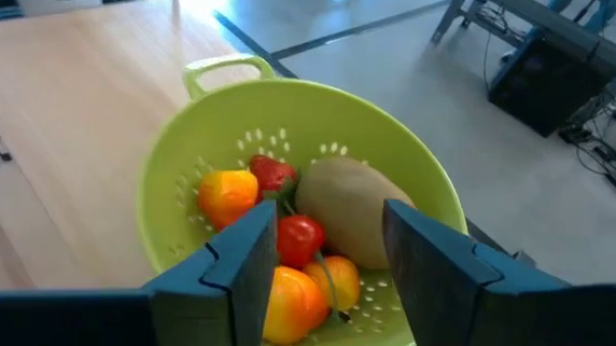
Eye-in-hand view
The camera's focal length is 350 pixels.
<question>How far are you from the kiwi-like ball seen at column 355, row 209? Measure from the fingertips. I need it in m.</question>
<answer>0.063 meters</answer>
<question>Compute the distance along the gripper's forward axis from the finger tips to the green colander seen at column 424, row 183. I need it in m.</question>
<answer>0.081 meters</answer>
<question>Please say if the green colander seen at column 424, row 183 is on the left or right of the tool.</question>
<answer>right</answer>
